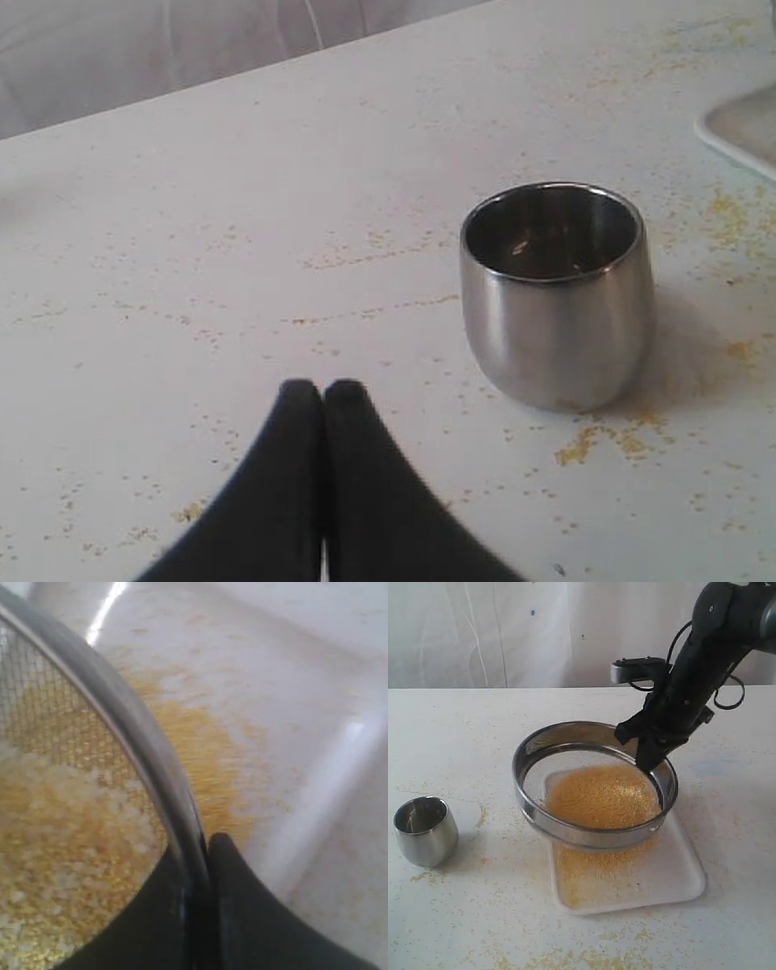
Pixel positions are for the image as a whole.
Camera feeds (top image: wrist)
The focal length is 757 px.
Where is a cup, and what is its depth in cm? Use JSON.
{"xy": [559, 292], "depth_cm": 27.2}
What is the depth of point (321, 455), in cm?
9.2
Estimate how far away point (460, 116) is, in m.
0.54
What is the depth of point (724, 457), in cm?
28.1
